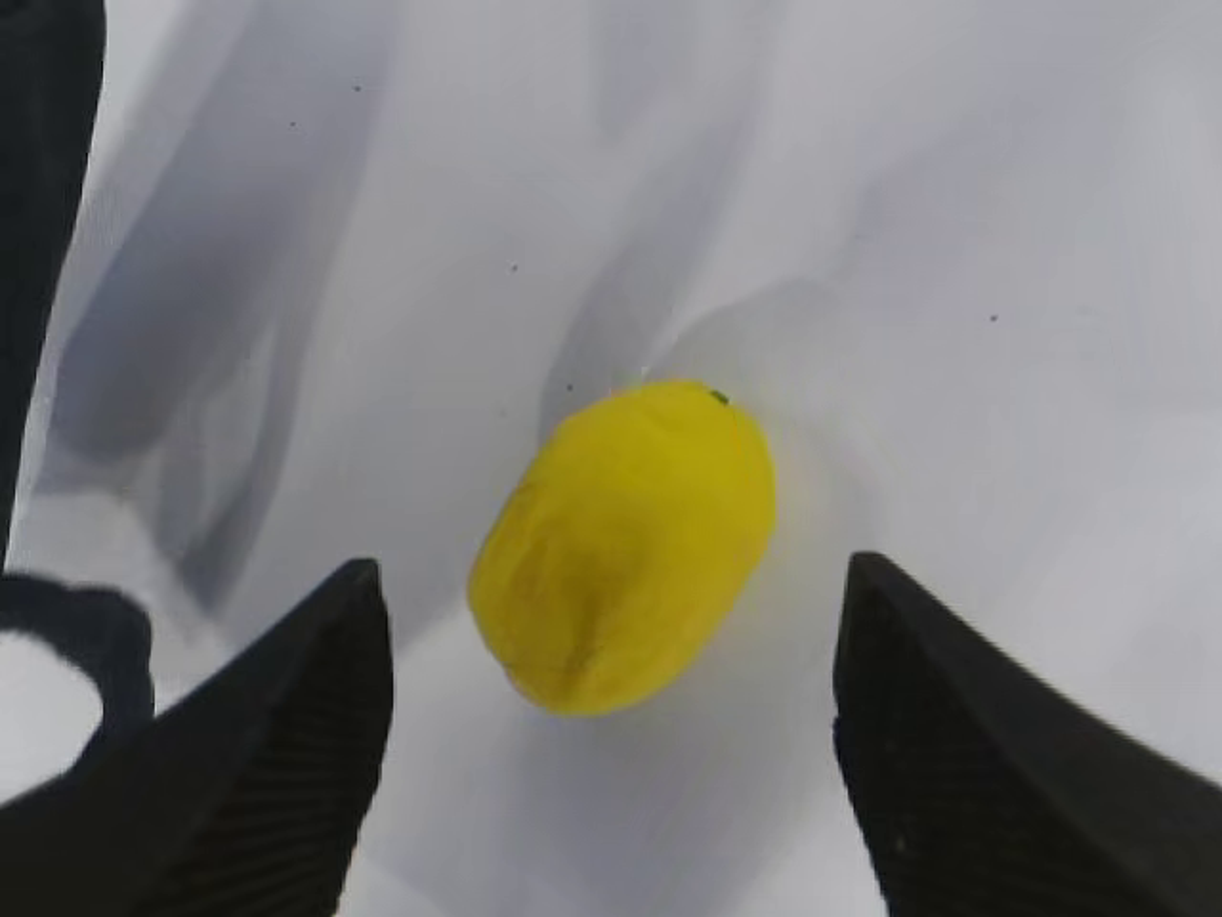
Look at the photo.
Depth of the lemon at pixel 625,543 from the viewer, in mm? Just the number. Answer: 165
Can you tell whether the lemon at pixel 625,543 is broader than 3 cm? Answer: Yes
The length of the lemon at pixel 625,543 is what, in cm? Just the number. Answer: 6.7
